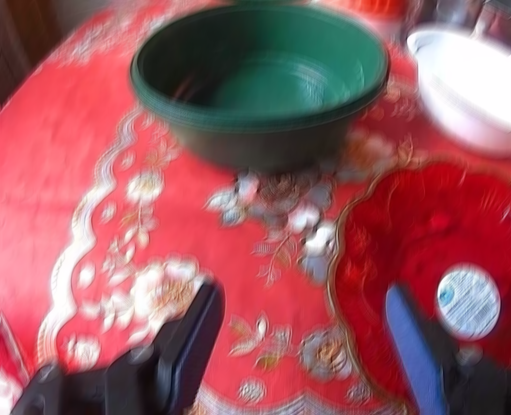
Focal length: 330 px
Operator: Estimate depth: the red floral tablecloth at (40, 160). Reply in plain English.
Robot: Close to 9.7 inches.
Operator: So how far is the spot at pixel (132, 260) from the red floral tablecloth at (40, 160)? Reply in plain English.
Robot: Roughly 5.9 inches in a straight line.
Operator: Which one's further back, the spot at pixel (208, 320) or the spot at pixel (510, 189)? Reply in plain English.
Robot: My answer is the spot at pixel (510, 189).
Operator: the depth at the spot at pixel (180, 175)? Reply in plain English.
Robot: Approximately 8.7 inches.
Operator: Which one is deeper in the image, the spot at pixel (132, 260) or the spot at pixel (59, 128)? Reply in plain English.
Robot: The spot at pixel (59, 128).
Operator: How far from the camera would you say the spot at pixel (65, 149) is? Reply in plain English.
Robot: I'd say 9.9 inches.
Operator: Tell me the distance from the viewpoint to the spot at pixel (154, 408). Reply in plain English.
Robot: 2.6 inches from the camera.
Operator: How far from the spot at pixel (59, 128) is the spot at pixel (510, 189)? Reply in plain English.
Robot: Best guess: 14.6 inches.
